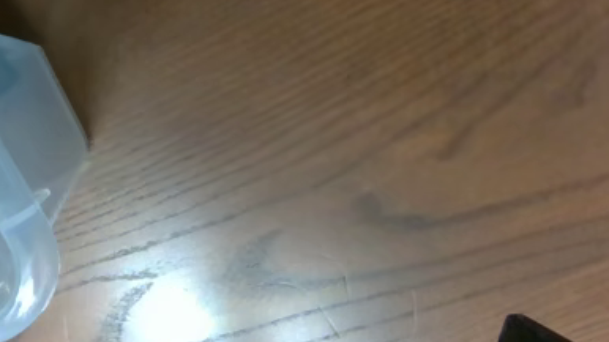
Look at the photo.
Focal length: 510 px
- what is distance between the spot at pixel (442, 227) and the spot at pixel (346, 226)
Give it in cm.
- 5.6 centimeters
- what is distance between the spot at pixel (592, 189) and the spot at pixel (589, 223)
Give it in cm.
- 2.0 centimeters
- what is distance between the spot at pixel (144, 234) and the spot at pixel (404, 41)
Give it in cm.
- 17.3 centimeters
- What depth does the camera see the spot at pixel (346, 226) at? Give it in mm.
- 293 millimeters
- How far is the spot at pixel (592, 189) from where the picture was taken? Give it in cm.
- 31.1 centimeters
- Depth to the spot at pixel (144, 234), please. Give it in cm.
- 27.5 centimeters
